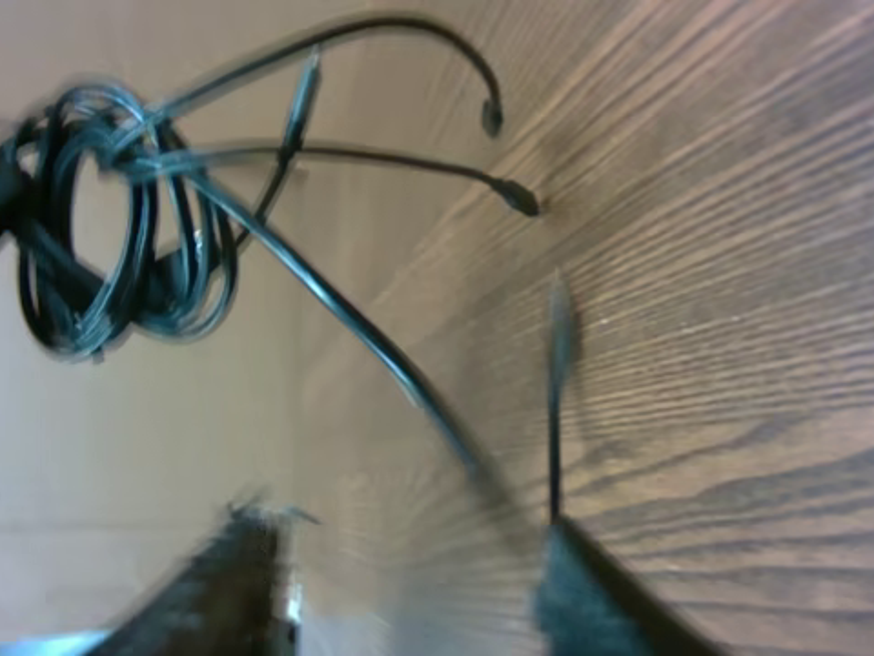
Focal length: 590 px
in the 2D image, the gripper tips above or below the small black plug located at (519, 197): below
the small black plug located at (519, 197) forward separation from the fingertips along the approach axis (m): 0.230
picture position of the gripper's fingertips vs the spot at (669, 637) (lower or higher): higher
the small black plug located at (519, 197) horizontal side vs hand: right
